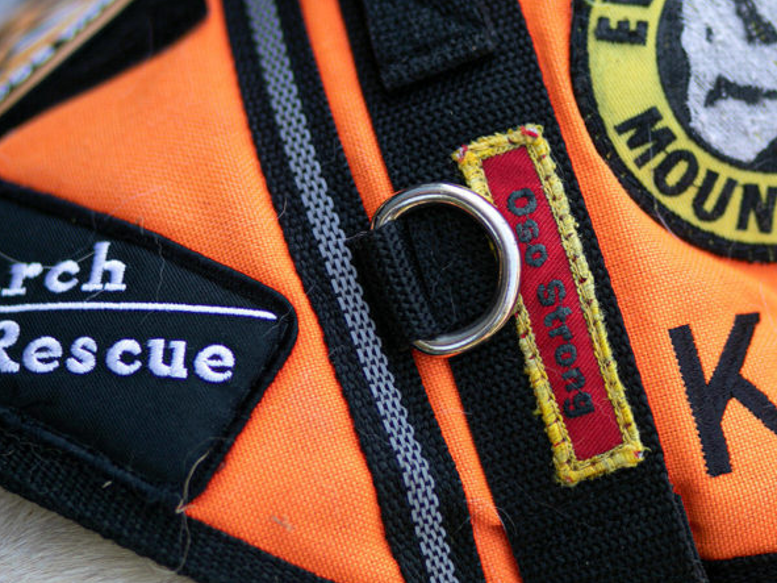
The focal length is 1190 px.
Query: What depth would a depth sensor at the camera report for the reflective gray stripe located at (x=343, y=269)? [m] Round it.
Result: 0.26
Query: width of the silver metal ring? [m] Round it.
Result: 0.03
